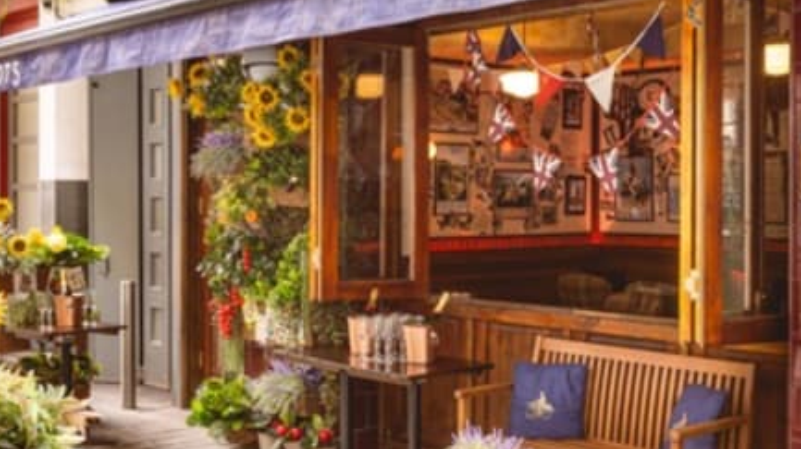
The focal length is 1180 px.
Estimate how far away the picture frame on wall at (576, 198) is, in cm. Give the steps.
Edge pixels: (574, 175), (574, 215)
Real span ~ 39.6 cm
Span in pixels = 215 - 175 = 40 px
Depth = focal length * real span / span in pixels = 1180 * 39.6 / 40 = 1168.2 cm
